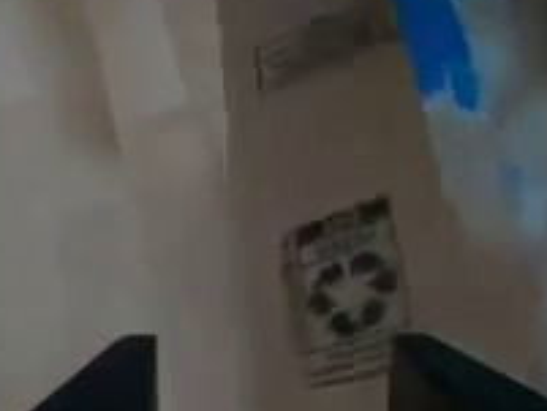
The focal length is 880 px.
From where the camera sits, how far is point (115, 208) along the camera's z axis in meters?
0.464

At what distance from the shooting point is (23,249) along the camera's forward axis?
0.452 meters

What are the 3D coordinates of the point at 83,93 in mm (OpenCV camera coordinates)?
(-112, -65, 511)

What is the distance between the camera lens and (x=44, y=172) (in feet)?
1.576

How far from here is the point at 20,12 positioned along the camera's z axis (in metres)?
0.553

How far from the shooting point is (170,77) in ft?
1.695

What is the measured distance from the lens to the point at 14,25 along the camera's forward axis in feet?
1.792

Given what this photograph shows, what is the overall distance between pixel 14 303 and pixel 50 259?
0.029 metres

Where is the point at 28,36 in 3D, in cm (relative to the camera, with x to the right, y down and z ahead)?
(-15.3, -10.5, 54.1)

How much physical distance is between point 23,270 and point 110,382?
37.5cm

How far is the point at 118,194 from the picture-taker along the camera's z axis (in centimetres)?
47.0

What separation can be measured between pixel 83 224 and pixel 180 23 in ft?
0.501

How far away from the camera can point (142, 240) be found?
1.484ft

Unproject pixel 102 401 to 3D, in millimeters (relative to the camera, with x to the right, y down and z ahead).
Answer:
(-16, 18, 82)

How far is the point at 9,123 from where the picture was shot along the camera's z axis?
0.501 metres
